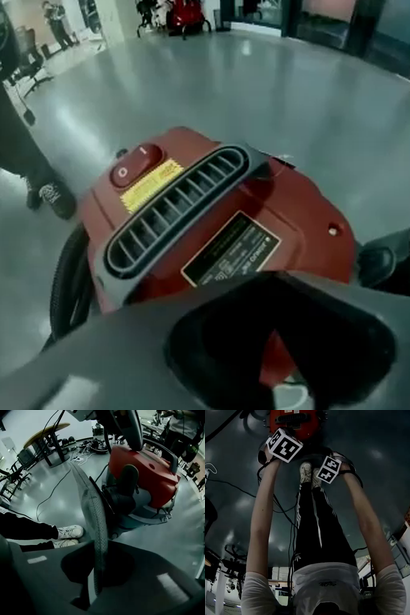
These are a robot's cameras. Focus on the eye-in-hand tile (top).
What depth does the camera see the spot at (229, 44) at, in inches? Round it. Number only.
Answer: 55
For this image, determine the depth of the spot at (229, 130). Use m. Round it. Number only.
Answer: 0.80
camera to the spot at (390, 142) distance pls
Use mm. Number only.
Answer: 559
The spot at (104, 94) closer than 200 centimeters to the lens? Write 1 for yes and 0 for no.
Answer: 1
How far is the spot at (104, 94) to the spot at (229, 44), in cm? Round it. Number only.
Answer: 116
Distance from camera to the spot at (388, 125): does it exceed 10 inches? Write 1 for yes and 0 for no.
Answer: 1
